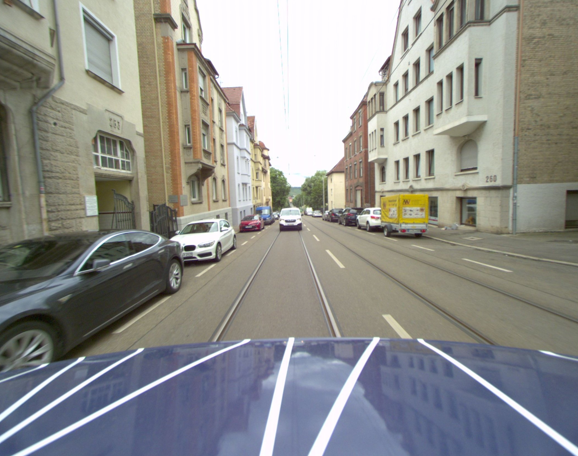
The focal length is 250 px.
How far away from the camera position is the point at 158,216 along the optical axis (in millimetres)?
11394

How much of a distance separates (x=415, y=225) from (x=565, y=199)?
5979 mm

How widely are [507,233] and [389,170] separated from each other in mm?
12994

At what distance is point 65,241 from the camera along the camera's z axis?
22.2 ft

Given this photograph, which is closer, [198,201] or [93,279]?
[93,279]

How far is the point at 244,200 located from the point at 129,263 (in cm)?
2824

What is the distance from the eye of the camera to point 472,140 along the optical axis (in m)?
11.8

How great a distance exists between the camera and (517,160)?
33.2 feet

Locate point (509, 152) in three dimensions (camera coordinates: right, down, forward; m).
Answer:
(9.14, -3.17, 10.17)

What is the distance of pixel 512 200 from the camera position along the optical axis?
10438 millimetres

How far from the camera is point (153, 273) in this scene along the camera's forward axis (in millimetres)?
4555

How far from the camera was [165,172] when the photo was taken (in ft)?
43.7

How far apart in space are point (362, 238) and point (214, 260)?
8484mm

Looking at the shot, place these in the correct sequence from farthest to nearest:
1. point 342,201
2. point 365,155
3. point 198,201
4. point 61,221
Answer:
point 342,201
point 365,155
point 198,201
point 61,221

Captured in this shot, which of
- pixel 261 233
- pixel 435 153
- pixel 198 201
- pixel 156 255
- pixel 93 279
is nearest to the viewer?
pixel 93 279

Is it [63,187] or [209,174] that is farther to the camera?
[209,174]

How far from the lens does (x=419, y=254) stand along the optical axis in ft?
28.9

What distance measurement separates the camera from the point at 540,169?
33.8 ft

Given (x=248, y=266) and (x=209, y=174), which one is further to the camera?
(x=209, y=174)

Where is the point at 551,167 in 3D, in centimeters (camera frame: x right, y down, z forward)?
(1098, -255, 1025)

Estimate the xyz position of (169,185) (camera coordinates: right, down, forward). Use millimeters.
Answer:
(-6434, -2268, 13405)

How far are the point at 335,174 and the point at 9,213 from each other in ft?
163

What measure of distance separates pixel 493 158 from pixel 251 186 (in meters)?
31.5
